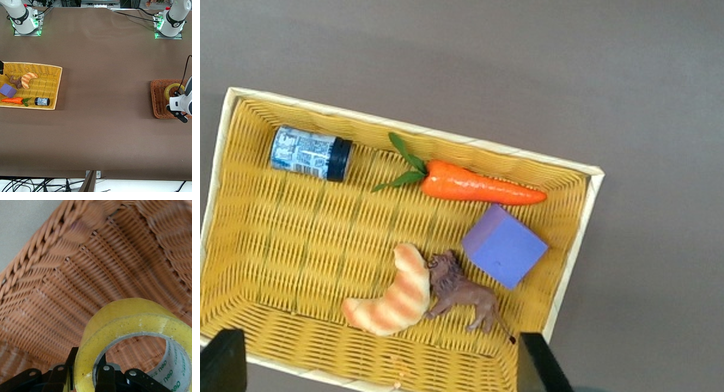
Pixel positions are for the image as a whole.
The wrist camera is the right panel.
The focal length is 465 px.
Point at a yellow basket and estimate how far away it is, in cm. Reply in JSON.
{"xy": [259, 280], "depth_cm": 54.5}
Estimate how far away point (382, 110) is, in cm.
52.1
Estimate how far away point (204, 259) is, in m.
0.485
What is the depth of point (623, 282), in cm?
54.7
